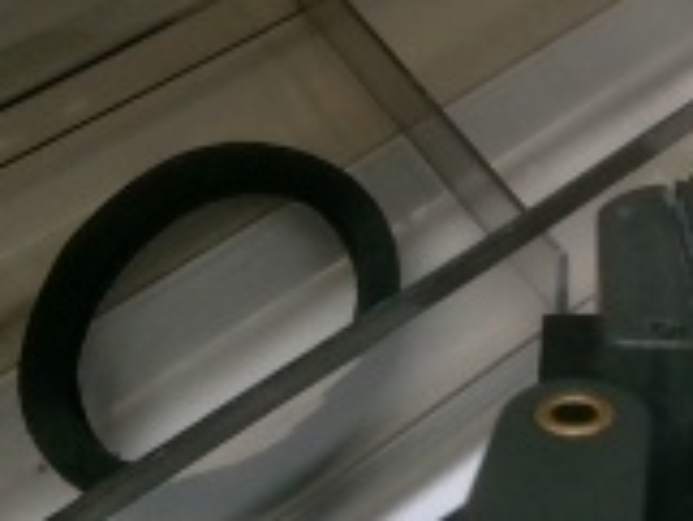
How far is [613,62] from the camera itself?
0.453 feet

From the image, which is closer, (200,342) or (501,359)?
(501,359)

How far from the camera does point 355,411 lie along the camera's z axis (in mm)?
97

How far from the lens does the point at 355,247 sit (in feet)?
0.42

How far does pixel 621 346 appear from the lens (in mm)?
69

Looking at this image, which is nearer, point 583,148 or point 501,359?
point 501,359

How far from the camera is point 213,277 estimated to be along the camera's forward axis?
0.13m

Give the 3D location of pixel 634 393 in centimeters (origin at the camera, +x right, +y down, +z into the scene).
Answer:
(2.2, 1.0, 6.9)

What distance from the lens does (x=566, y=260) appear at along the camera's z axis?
0.303ft

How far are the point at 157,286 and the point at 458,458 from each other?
51 millimetres

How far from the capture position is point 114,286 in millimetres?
136

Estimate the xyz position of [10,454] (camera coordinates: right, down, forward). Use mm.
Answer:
(-39, 23, 126)

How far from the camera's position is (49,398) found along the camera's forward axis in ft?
0.41

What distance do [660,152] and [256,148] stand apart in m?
0.06

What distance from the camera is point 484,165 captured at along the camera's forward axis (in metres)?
0.13

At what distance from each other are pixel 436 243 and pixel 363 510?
3.8 centimetres

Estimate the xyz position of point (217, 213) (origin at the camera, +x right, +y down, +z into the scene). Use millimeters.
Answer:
(-17, -7, 138)

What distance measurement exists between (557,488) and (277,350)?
0.07 meters

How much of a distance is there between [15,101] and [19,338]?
0.04m

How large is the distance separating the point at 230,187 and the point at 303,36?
0.093 ft
